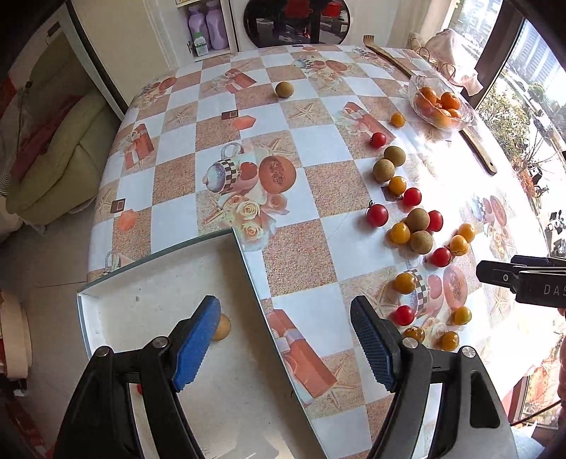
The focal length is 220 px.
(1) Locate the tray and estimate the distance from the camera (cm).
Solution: [248, 417], 15.0 cm
